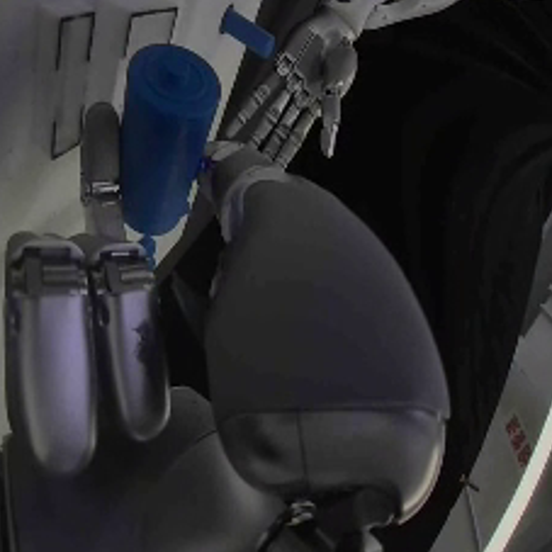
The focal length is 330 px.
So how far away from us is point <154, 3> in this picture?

5.0 in

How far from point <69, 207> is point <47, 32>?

4.0 in

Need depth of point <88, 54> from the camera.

4.1 in

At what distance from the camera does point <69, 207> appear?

6.6 in

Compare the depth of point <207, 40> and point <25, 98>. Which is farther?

point <207, 40>

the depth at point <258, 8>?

11.6 in

